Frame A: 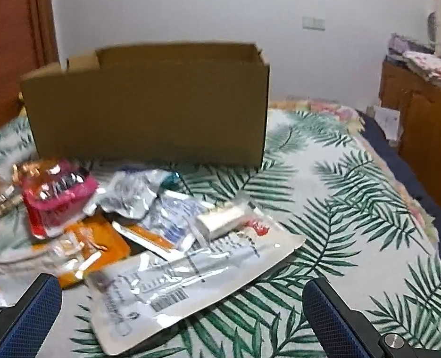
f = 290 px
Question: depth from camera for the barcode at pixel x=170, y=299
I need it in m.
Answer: ~0.174 m.

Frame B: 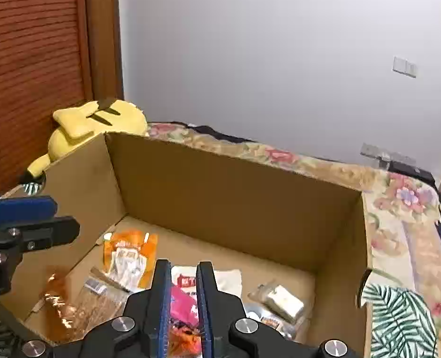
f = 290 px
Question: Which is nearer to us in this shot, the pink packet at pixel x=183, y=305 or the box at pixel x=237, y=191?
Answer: The pink packet.

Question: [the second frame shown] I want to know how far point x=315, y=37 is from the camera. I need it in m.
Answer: ~1.578 m.

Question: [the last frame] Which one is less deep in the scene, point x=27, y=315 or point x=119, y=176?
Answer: Point x=27, y=315.

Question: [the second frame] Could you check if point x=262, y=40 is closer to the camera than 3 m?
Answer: Yes.

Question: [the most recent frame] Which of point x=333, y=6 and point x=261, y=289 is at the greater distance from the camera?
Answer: Point x=333, y=6.

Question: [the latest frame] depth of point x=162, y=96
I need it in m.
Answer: ~2.124 m.

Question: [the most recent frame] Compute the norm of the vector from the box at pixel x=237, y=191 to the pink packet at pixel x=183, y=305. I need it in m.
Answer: ~0.133 m.

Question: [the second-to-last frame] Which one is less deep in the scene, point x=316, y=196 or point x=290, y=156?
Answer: Point x=316, y=196.

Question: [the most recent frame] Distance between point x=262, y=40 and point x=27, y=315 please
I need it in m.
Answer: ~1.848 m.

